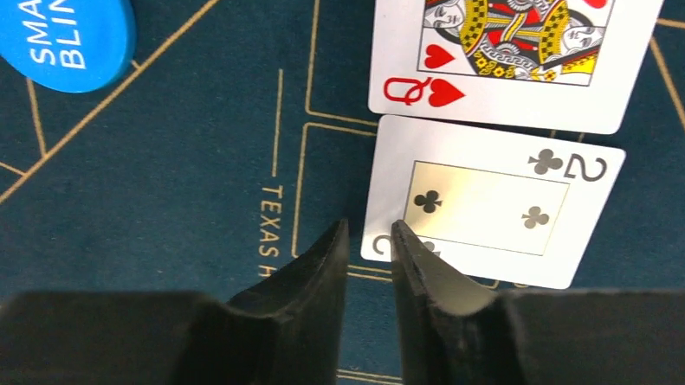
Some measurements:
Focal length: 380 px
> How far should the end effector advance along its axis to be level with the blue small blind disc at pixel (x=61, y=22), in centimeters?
3.6cm
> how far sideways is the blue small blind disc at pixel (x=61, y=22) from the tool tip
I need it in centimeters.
left by 10.0cm
